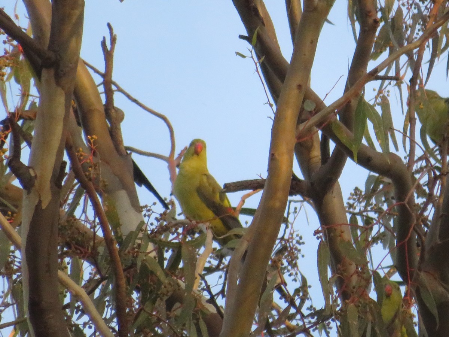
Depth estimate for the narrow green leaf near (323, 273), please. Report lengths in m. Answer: 1.41
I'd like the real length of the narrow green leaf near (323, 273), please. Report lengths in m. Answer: 0.12
